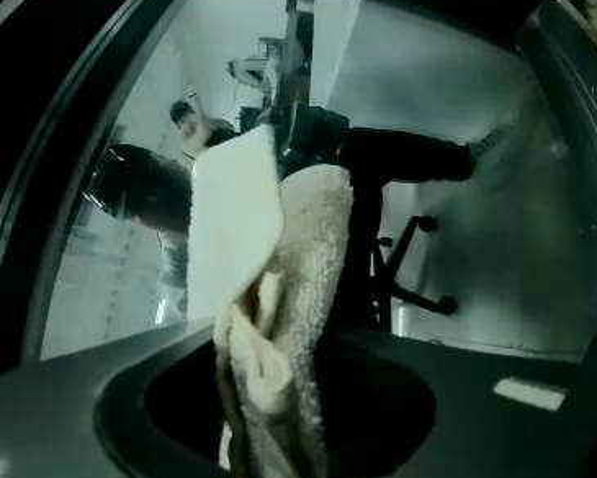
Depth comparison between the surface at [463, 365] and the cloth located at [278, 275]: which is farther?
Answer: cloth located at [278, 275]
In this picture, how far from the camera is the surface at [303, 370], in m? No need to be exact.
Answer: 0.08
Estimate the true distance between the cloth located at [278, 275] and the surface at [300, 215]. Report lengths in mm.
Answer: 24
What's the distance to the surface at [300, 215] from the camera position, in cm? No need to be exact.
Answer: 9
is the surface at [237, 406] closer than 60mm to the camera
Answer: No.
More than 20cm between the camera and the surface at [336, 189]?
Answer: No.
